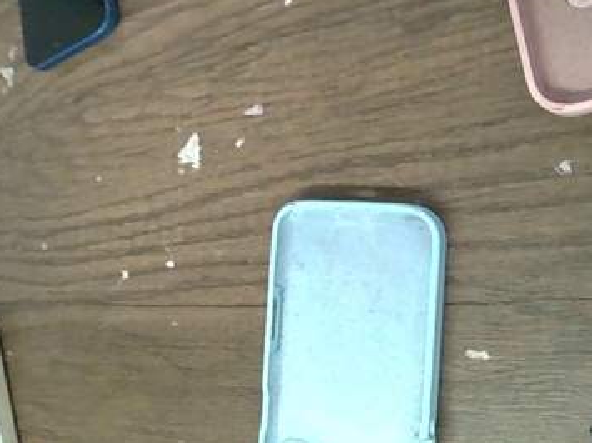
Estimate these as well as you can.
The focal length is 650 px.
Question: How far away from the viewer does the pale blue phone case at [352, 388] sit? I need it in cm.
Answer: I'd say 27.6 cm.

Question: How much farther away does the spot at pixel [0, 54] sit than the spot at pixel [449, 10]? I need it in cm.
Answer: Looks like 15.0 cm.

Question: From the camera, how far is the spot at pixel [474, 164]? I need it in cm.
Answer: Depth: 25.6 cm.

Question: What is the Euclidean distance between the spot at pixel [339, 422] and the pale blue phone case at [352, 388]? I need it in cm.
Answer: Around 1.6 cm, point to point.

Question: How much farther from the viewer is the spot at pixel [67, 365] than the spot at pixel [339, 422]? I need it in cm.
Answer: By about 9.3 cm.

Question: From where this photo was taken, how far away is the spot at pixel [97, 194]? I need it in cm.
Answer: Around 36.3 cm.

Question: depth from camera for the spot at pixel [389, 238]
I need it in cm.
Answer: It's about 26.9 cm away.

